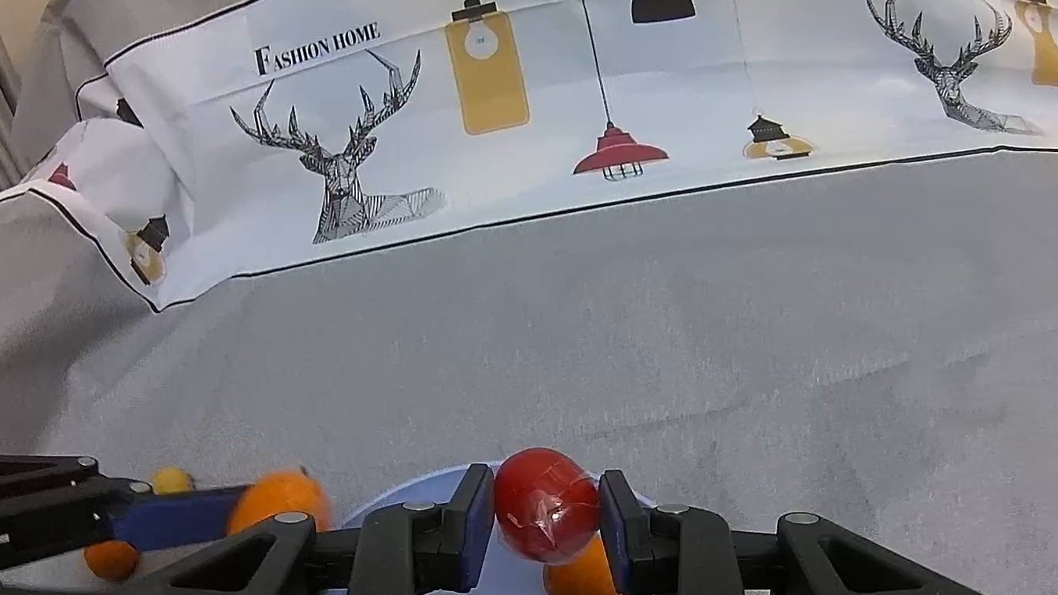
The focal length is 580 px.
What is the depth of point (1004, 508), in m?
0.202
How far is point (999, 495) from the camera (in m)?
0.207
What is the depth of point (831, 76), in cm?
46.0
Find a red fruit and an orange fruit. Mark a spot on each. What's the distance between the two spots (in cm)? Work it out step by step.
Red fruit: at (546, 502), depth ~ 13.5 cm
Orange fruit: at (278, 491), depth ~ 16.6 cm
Difference across the image ~ 8.5 cm
Depth difference = 16.6 - 13.5 = 3.1 cm
Total distance = sqrt(difference across the image**2 + depth difference**2) = sqrt(8.5**2 + 3.1**2) = 9.0 cm
